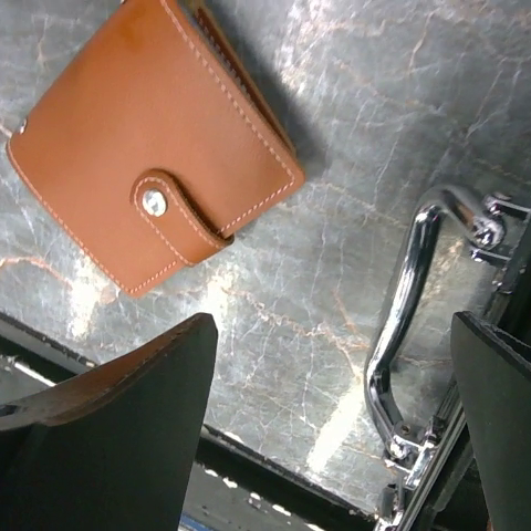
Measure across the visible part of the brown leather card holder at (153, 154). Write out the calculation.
True size: about 8.1 cm
Edges: (80, 52), (231, 239)
Size in the image = sqrt((231 - 80)^2 + (239 - 52)^2) = 240 px
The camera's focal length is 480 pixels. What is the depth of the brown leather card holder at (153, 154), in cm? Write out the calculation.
Distance = focal length * true size / size in the image = 480 * 8.1 / 240 = 16.2 cm
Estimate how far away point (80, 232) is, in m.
0.195
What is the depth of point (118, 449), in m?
0.085
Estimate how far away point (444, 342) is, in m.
0.191
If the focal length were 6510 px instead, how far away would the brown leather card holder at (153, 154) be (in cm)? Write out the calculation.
Distance = focal length * true size / size in the image = 6510 * 8.1 / 240 = 219.7 cm
